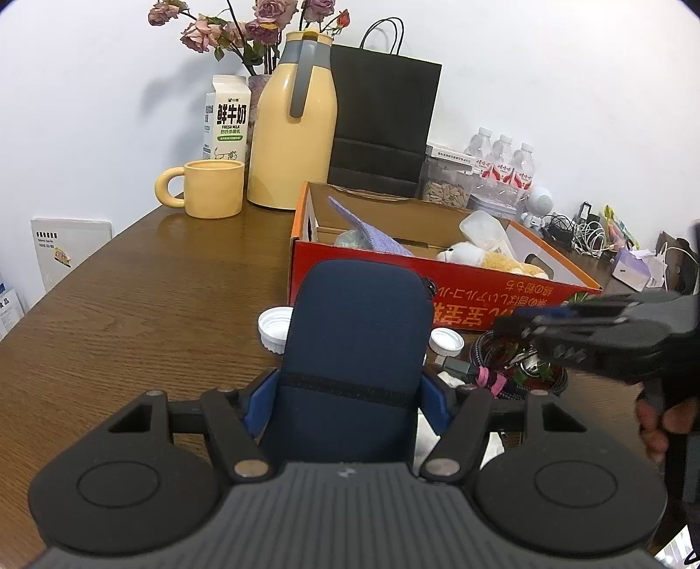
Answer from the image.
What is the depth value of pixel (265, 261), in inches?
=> 14 inches
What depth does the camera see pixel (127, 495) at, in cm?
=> 4 centimeters
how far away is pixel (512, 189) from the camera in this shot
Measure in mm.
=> 722 millimeters
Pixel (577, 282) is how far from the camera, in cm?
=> 32 centimeters
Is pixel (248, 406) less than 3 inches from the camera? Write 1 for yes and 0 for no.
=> 0
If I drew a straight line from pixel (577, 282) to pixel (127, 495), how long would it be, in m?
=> 0.43 meters
